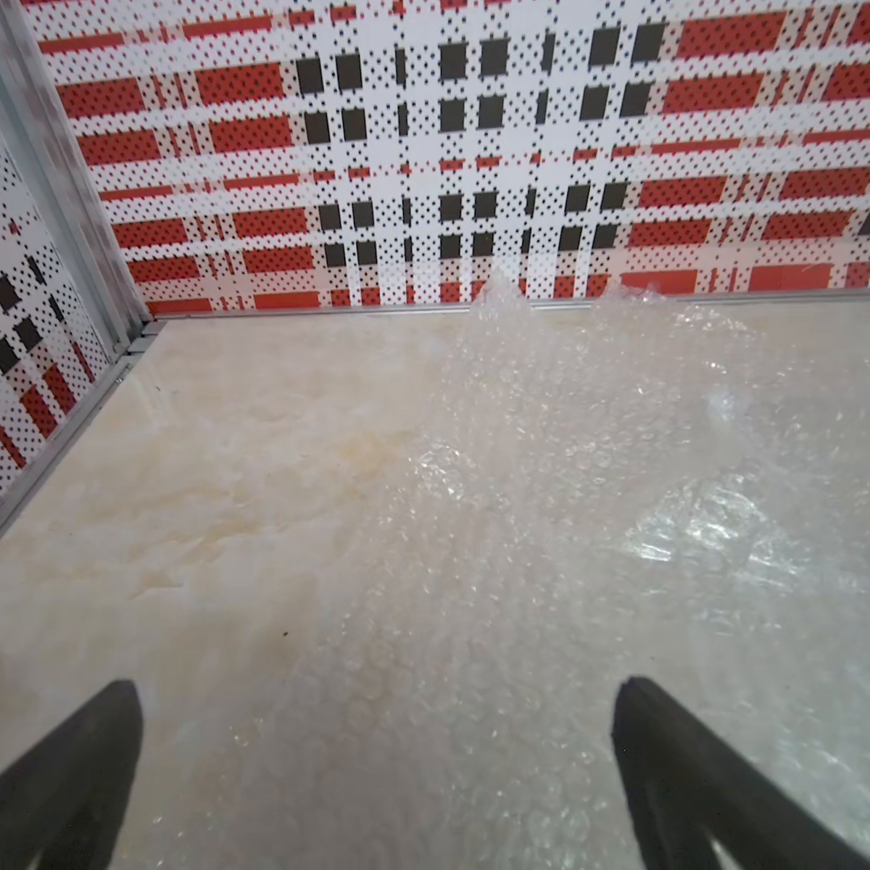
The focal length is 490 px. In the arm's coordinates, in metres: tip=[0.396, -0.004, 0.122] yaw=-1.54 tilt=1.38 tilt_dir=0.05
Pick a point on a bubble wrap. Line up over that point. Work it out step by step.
Bubble wrap: pixel (541, 491)
Where the gripper would land: (408, 866)
Error right in the image ~ 0.083 m
Error up in the image ~ 0.150 m
Image right, in the arm's axes = (cos(yaw), sin(yaw)) = (cos(-1.54), sin(-1.54)) = (0.031, -1.000)
Image up, in the arm's axes = (-sin(yaw), cos(yaw)) = (1.000, 0.031)
Move = error right * image right + error up * image up = 0.083 * (0.031, -1.000) + 0.150 * (1.000, 0.031) = (0.153, -0.078) m
New position = tip + move = (0.396, -0.004) + (0.153, -0.078) = (0.549, -0.082) m
Distance to move = sqrt(0.153**2 + (-0.078)**2) = 0.172 m
Already lined up (within 0.02 m)? 0.172 >= 0.02, so no
